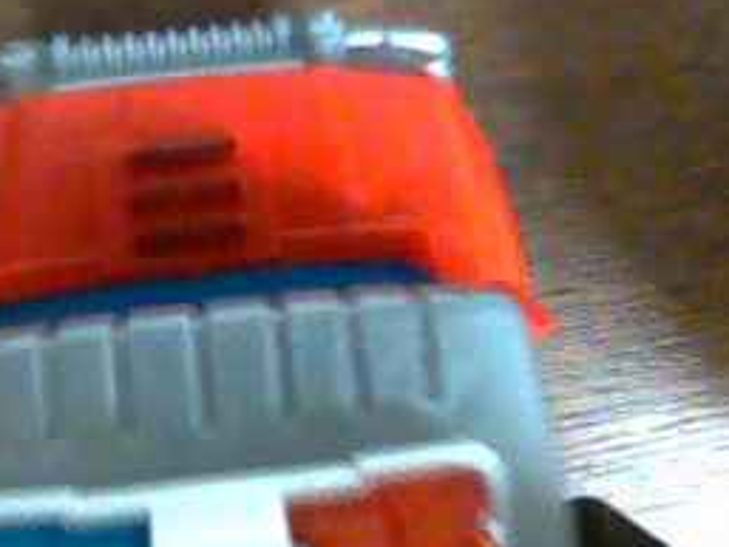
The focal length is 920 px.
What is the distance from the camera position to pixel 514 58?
122 millimetres

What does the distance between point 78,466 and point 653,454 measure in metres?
0.09

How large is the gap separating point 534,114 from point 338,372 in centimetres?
6.7

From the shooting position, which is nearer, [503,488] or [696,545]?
[503,488]

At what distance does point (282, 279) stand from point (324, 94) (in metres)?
0.02

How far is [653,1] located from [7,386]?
97mm

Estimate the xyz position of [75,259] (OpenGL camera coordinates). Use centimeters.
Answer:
(-2.4, 0.1, -7.4)

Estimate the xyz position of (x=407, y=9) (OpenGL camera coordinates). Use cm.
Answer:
(0.5, 3.4, -11.8)

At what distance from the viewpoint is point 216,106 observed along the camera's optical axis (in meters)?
0.08

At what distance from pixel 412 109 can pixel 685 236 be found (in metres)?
0.06

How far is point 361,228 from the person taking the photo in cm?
7.7

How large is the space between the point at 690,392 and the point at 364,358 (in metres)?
0.08

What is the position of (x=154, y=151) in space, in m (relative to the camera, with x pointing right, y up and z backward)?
(-0.018, 0.010, -0.075)

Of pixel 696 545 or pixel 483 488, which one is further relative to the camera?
pixel 696 545

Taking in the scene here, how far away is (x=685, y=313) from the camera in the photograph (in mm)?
131

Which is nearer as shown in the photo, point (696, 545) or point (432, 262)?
point (432, 262)

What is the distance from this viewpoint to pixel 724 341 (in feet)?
0.43

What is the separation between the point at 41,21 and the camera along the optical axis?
11.1 centimetres

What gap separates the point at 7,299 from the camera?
0.239ft

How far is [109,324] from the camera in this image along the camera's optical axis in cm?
6.6

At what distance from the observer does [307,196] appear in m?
0.08
